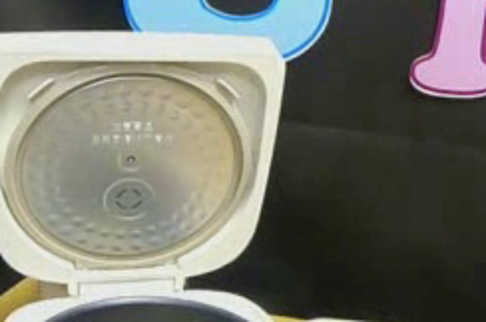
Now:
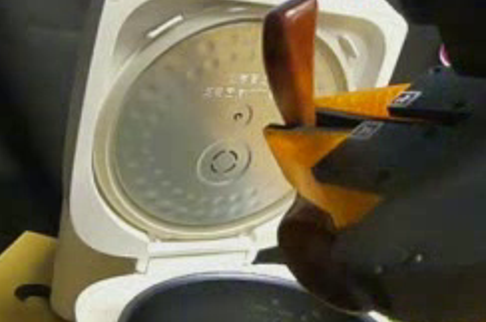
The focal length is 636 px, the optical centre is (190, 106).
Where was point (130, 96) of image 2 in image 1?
[24, 148]
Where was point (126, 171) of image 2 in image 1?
[38, 210]
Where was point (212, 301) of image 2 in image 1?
out of view
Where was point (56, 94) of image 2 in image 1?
hidden
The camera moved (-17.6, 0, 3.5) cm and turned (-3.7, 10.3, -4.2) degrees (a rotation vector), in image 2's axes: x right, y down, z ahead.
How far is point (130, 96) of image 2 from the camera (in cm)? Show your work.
Same point in image 1: (24, 148)
Lens distortion: too large to triangulate
Depth ≈ 42.6 cm
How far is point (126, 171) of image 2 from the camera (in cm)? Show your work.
Same point in image 1: (38, 210)
Lens distortion: too large to triangulate
Depth ≈ 45.9 cm
